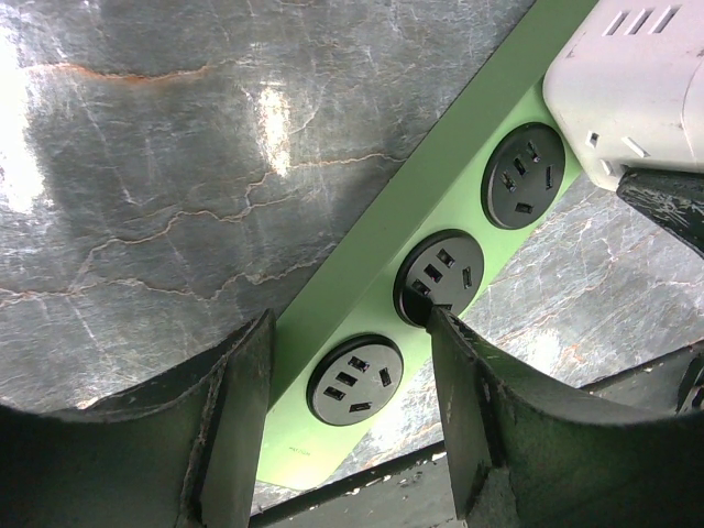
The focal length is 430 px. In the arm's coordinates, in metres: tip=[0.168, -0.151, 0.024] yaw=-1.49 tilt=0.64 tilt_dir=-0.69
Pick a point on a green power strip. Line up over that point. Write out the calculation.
Green power strip: pixel (431, 197)
Going straight down, the gripper lands at: (353, 319)
Error right in the picture ~ 0.025 m
Error up in the picture ~ 0.042 m
Picture right, in the arm's axes = (cos(yaw), sin(yaw)) = (cos(-1.49), sin(-1.49)) = (0.081, -0.997)
Picture up, in the arm's axes = (-sin(yaw), cos(yaw)) = (0.997, 0.081)
Move = error right * picture right + error up * picture up = 0.025 * (0.081, -0.997) + 0.042 * (0.997, 0.081) = (0.044, -0.022) m
Target = tip + move = (0.168, -0.151) + (0.044, -0.022) = (0.212, -0.173) m
Length of the move = sqrt(0.044**2 + (-0.022)**2) = 0.049 m
Already lined up (within 0.02 m)? 0.049 >= 0.02, so no
